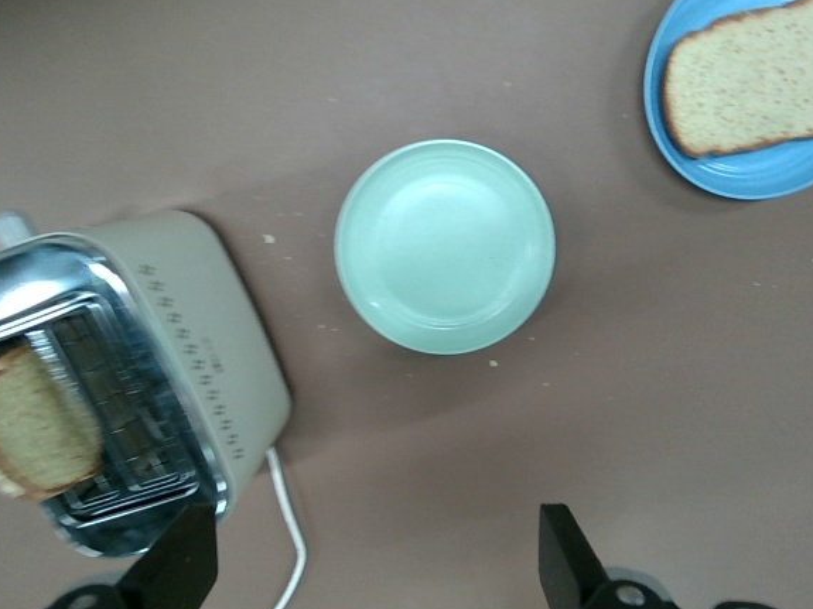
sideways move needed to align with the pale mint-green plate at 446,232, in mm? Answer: Should be 39 millimetres right.
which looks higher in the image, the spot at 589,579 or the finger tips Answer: The finger tips are higher in the image.
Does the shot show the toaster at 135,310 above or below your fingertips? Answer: The toaster at 135,310 appears above the fingertips in the shot.
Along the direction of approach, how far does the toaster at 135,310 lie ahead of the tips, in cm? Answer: About 21 centimetres, forward only.
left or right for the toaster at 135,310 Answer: The answer is left.
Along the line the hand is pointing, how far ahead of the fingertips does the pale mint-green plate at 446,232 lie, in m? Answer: Roughly 0.36 metres.
